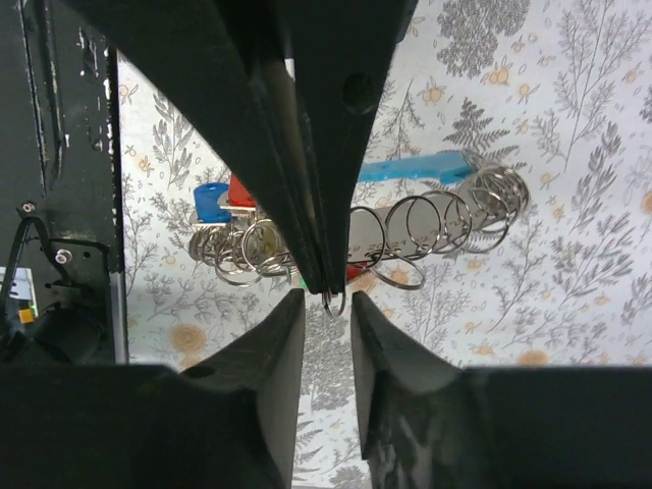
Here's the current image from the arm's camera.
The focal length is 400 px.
**Question:** Tell me how far into the scene pixel 42,151 sits, measured from the camera. In millimetres, please. Use a full sentence.
**Answer:** From the lens, pixel 42,151 is about 349 mm away.

**Question:** If you measured straight from pixel 535,293 to pixel 89,254 with a ruler, what would you get in millimetres? Use a full sentence.
**Answer:** Pixel 535,293 and pixel 89,254 sit about 467 mm from each other.

**Question:** What's the distance to pixel 340,417 from the camera position in millimetres? Use a full sentence.
**Answer:** The picture puts pixel 340,417 at a depth of 501 mm.

**Question:** Pixel 222,434 — depth in millimetres? Use a full sentence.
**Answer:** The scene depth at pixel 222,434 is 54 mm.

**Question:** Determine whether pixel 535,293 or pixel 59,332 is closer to the camera. Use a full sentence.
**Answer:** In the comparison between pixel 535,293 and pixel 59,332, the closer to the camera is pixel 59,332.

**Question:** Distance of pixel 437,67 from the lens in millimetres? Use a full sentence.
**Answer:** Looking through the camera, pixel 437,67 is about 340 mm away.

